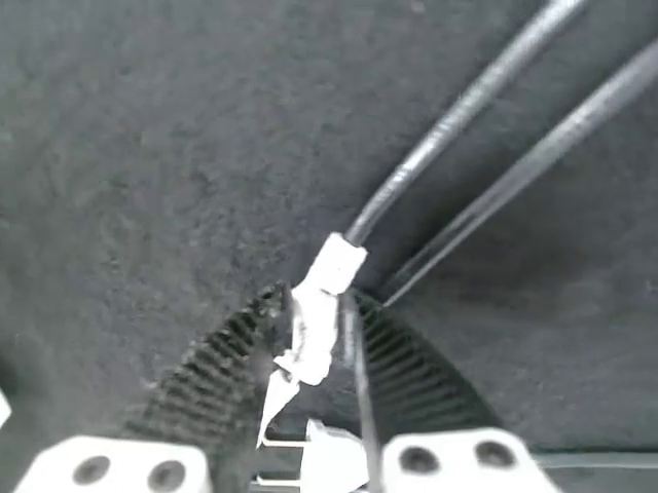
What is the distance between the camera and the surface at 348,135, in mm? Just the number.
97

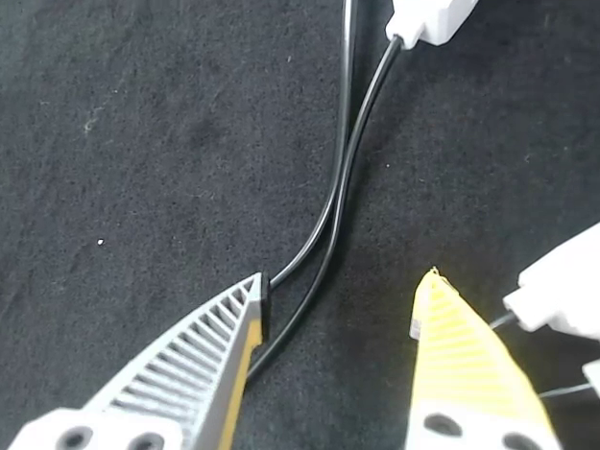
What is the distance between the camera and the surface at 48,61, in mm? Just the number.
193

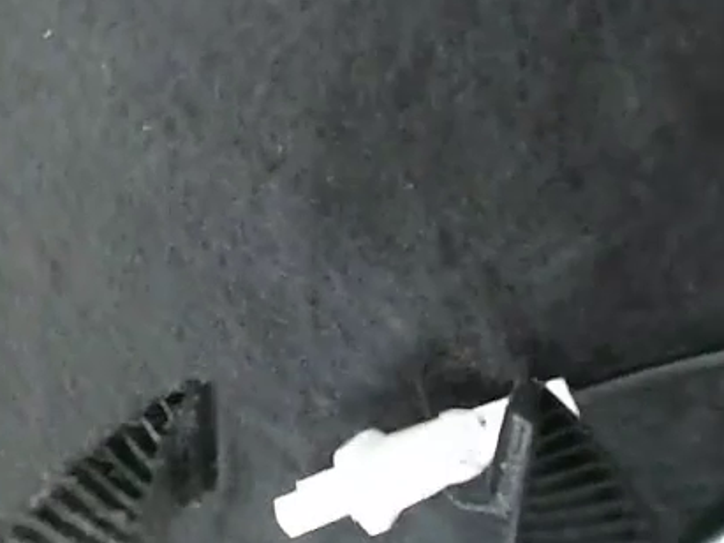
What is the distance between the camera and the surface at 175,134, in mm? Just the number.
150

